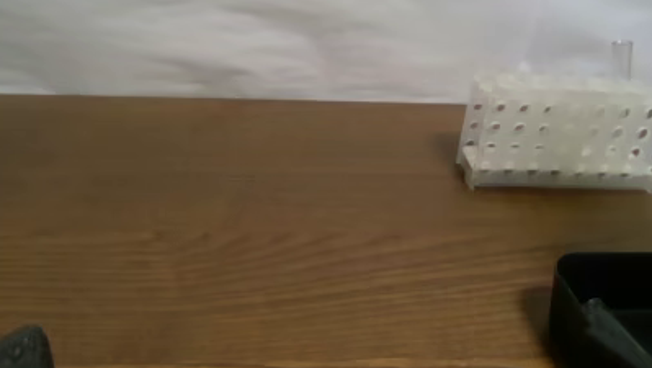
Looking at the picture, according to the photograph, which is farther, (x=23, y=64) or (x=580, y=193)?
(x=23, y=64)

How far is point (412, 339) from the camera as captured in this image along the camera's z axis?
331 millimetres

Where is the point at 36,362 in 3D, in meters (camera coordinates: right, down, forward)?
(-0.052, 0.032, 0.093)

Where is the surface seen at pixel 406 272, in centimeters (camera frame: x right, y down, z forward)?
(5.7, 6.3, 38.5)

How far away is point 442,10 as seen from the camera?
593 mm

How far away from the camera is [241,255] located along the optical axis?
38.9 centimetres

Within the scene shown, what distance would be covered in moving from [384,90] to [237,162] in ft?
0.74

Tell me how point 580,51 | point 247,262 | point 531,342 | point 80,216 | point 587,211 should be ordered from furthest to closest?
point 580,51 → point 587,211 → point 80,216 → point 247,262 → point 531,342

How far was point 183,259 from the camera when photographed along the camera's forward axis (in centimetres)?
38.3

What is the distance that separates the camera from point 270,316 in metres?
0.34

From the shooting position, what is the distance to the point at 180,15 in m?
0.58

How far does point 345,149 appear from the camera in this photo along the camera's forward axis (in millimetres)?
540

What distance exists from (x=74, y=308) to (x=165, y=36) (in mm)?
353

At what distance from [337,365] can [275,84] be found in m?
0.39

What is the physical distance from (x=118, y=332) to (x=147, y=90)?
0.37 metres

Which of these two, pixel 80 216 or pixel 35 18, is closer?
pixel 80 216

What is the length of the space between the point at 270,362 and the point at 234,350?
2.3cm

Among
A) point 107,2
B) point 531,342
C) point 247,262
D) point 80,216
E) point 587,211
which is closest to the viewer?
point 531,342

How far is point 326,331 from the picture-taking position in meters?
0.33

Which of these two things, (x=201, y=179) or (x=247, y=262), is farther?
(x=201, y=179)

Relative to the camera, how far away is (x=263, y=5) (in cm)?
57.6

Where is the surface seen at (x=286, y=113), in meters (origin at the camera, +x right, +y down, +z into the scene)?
(-0.045, -0.081, 0.603)

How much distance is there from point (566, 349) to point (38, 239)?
0.37 metres
